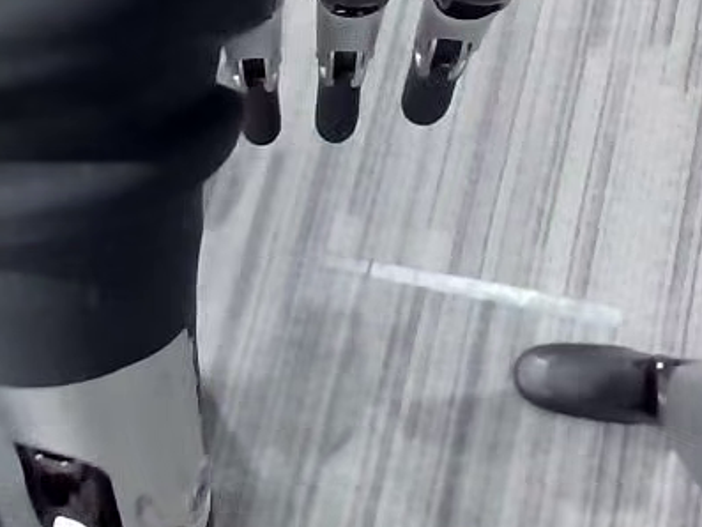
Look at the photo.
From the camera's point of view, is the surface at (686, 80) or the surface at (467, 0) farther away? The surface at (686, 80).
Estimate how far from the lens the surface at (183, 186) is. Approx. 2.3 inches.
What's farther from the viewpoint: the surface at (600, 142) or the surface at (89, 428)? The surface at (600, 142).
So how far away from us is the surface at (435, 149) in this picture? Approx. 26.7 inches.
